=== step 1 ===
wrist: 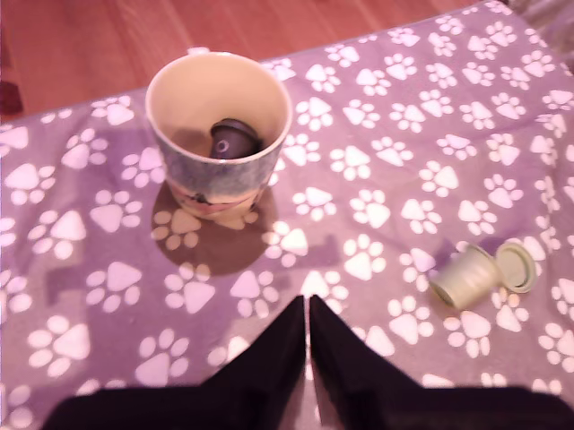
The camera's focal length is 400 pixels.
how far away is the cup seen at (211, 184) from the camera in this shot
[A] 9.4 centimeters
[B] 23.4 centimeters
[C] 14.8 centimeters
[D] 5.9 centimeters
B
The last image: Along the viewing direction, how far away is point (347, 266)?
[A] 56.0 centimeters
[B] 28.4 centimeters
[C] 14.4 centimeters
B
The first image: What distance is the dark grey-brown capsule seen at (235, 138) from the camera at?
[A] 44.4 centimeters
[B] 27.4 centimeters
B
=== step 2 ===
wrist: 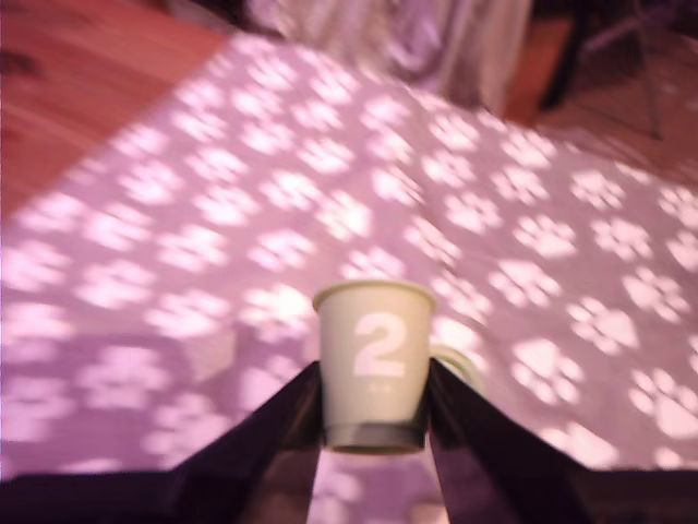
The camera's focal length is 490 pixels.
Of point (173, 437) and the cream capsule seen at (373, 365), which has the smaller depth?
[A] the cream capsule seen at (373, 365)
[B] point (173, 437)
A
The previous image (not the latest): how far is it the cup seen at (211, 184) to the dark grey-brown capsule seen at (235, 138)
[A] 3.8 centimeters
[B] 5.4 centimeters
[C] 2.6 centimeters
B
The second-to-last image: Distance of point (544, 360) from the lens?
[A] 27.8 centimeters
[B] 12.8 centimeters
A
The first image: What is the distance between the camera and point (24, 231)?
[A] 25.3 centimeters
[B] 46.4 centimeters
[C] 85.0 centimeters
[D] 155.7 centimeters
A
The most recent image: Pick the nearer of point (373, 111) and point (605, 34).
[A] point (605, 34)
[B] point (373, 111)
B
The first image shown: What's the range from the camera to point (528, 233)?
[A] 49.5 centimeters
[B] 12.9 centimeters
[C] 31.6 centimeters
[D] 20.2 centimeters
C
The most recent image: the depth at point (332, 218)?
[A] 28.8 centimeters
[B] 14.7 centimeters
A
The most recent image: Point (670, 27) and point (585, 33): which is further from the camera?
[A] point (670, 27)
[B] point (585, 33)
A
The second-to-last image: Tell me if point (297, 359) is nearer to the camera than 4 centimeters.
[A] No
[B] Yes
A
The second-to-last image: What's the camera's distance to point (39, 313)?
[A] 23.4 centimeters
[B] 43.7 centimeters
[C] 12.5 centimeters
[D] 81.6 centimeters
A
